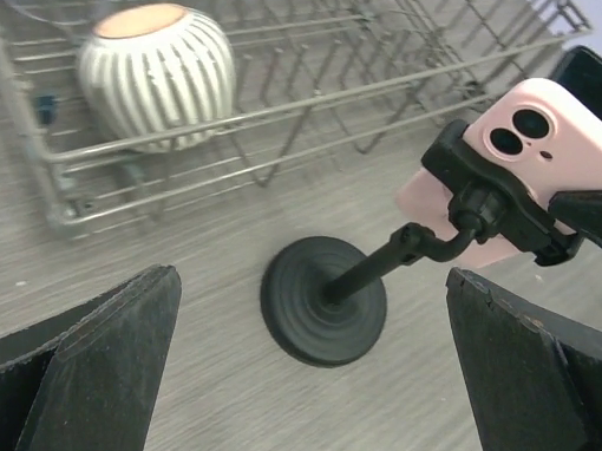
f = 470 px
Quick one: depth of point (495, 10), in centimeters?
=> 66.9 cm, roughly.
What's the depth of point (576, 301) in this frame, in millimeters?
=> Close to 506 mm.
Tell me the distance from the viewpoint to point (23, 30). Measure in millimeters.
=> Maybe 395 mm.
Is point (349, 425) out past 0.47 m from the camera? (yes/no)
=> No
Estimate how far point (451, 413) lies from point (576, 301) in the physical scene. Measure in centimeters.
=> It comes to 22.2 cm.
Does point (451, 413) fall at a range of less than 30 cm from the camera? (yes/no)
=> No
